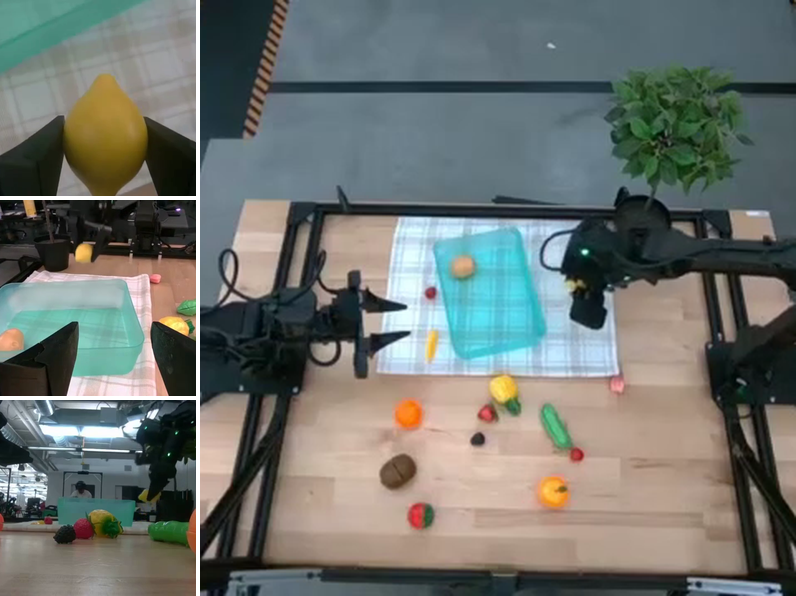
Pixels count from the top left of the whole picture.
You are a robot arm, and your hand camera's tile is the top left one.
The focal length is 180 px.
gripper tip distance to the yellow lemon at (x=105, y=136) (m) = 0.03
